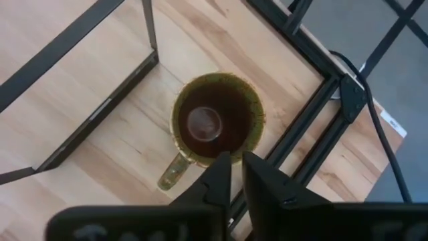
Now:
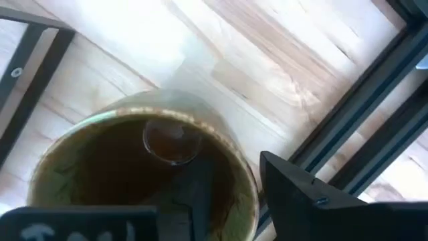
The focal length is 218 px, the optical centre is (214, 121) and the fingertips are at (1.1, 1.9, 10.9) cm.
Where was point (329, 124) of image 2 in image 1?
[292, 127]
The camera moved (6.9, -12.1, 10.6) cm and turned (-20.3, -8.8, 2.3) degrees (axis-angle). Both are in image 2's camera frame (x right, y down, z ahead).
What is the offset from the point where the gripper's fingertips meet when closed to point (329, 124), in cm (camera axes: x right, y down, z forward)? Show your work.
Same point in image 1: (292, 127)
Lens distortion: small
With the camera's turn undone = (292, 127) rotated by (20.3, 8.8, -2.3) degrees = (337, 40)
Disparity in y = 40 - 124 = -84 px
Pixels from centre = 40 - 121 = -81 px
Depth = (focal length · move down - pixels from centre · move ahead) / disparity = (218 · (-12.1) - (-81) · 10.6) / (-84) = (-2637.8 - (-858.6)) / (-84) = -1779.2 / (-84) = 21.2 cm
Right of the camera = (x - centre x) · depth / focal length = (329 - 214) · 21.2 / 218 = 11.2 cm
Down from the camera = (y - centre y) · depth / focal length = (124 - 121) · 21.2 / 218 = 0.3 cm
Offset = (right, down, depth) - fingertips = (11.2, 0.3, 21.2) - (1.1, 1.9, 10.9) = (10.1, -1.6, 10.3) cm
Between the fingers? no
